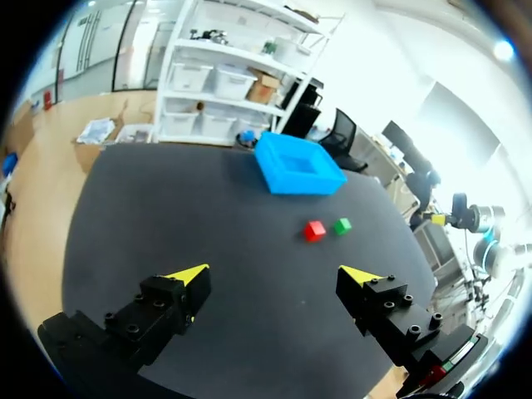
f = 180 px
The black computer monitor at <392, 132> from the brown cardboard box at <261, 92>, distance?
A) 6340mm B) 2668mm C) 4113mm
B) 2668mm
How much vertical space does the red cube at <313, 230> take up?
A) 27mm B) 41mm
A) 27mm
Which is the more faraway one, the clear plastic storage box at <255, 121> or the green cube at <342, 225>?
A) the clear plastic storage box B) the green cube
A) the clear plastic storage box
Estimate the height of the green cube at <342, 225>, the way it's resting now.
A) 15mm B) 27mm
B) 27mm
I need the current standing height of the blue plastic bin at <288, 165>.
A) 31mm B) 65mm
B) 65mm
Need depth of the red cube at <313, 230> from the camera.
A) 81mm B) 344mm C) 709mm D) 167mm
B) 344mm
